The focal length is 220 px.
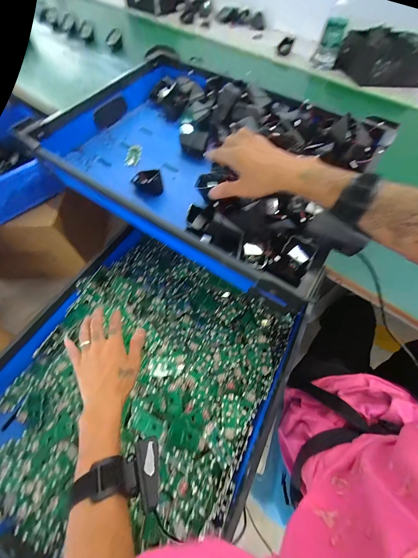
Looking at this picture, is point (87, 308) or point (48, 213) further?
point (48, 213)

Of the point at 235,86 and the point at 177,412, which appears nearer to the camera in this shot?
the point at 177,412

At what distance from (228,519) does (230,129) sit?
2.277 feet

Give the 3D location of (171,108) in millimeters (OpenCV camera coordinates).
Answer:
(-97, -441, 583)

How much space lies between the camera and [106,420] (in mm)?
290

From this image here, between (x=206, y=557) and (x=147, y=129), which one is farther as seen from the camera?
(x=147, y=129)

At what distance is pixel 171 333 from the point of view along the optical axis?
0.47m

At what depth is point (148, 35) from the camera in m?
1.08

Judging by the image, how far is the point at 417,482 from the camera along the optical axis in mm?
189

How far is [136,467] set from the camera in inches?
10.79

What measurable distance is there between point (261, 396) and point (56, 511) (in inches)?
14.28

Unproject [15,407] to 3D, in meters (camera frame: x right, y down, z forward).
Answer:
(-0.354, 0.234, 0.410)

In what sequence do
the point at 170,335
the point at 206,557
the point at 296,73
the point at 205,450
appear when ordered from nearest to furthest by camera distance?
the point at 206,557, the point at 205,450, the point at 170,335, the point at 296,73

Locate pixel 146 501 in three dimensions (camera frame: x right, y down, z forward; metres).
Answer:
(-0.072, 0.253, 0.256)

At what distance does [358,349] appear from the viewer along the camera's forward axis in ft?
1.61

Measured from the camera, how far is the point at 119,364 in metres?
0.34

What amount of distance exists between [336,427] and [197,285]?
356mm

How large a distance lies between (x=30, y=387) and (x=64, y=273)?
30.98 inches

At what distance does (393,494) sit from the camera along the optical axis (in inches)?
7.37

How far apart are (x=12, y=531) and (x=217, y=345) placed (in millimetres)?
401

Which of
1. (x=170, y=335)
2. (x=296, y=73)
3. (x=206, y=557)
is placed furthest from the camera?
(x=296, y=73)

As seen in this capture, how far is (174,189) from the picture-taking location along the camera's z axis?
0.51 metres

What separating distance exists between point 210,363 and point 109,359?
18.9 cm
